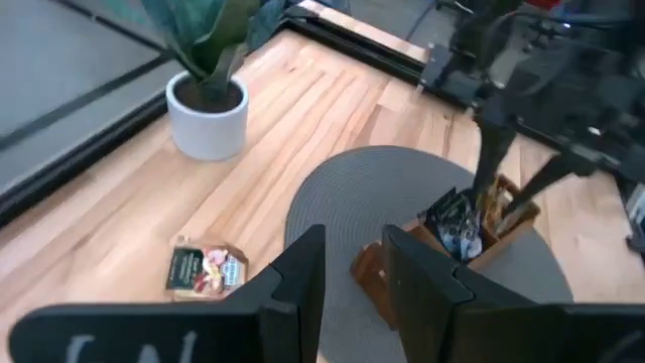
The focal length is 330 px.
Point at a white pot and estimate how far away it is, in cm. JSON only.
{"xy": [209, 134], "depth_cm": 38.4}
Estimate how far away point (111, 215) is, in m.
0.340
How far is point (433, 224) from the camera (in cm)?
36.5
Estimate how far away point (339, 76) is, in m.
0.622
